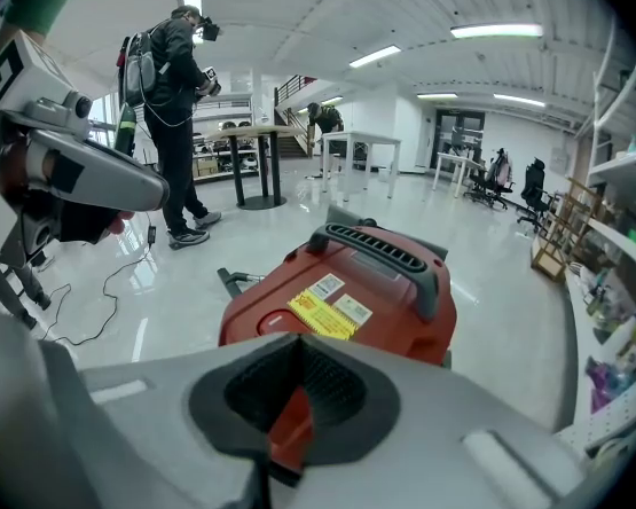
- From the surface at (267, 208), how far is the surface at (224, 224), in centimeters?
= 49.6
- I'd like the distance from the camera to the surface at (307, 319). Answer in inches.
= 5.5
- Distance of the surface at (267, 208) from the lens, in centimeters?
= 170.5
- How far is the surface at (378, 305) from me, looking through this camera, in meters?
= 0.147
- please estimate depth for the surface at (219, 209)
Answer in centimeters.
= 171.9
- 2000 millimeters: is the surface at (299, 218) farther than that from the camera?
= No.
